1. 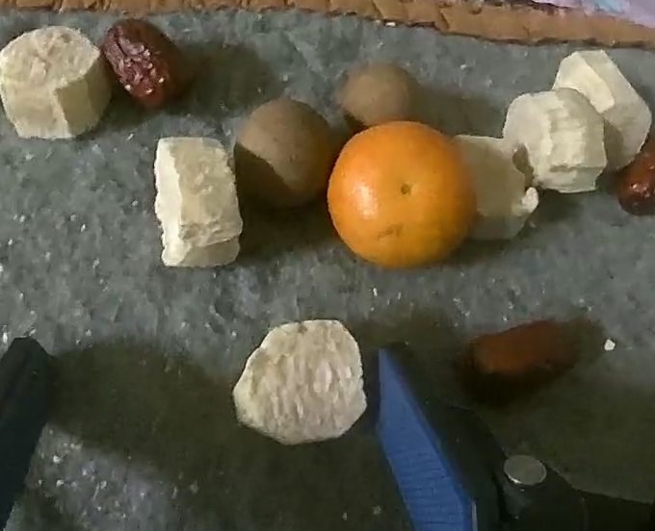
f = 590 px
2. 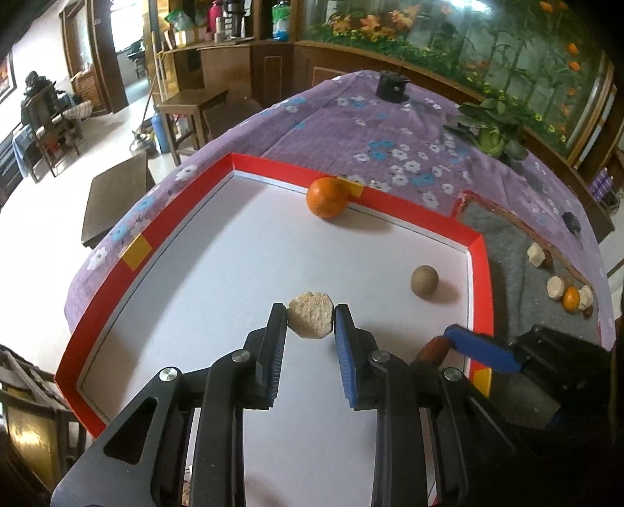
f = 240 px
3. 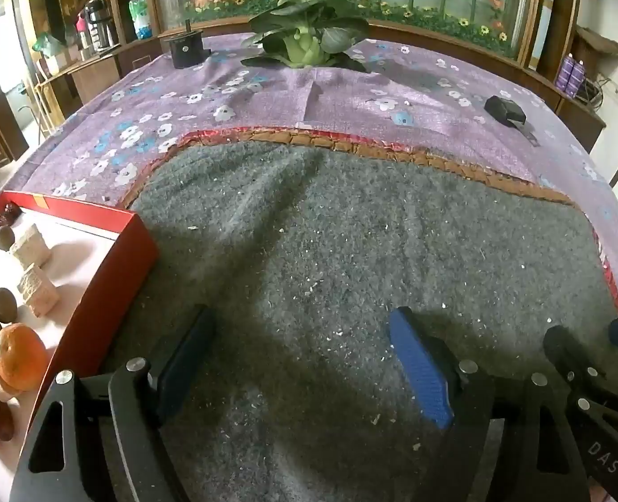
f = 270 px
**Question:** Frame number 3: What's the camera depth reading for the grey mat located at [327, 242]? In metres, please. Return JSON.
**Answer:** {"value_m": 0.145}

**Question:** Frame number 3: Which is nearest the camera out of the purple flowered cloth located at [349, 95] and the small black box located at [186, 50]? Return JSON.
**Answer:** {"value": "purple flowered cloth"}

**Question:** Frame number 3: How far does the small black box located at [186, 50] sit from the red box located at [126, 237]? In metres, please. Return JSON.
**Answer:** {"value_m": 0.427}

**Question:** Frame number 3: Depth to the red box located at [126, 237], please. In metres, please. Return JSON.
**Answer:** {"value_m": 0.105}

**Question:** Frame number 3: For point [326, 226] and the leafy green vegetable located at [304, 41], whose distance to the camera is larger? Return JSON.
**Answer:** {"value": "leafy green vegetable located at [304, 41]"}

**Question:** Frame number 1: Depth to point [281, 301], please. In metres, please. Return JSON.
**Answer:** {"value_m": 0.135}

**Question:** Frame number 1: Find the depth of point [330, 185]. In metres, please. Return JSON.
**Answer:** {"value_m": 0.134}

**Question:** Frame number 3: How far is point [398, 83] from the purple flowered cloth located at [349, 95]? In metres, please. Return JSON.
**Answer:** {"value_m": 0.074}

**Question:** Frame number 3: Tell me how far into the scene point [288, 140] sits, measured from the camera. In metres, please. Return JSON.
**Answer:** {"value_m": 0.188}

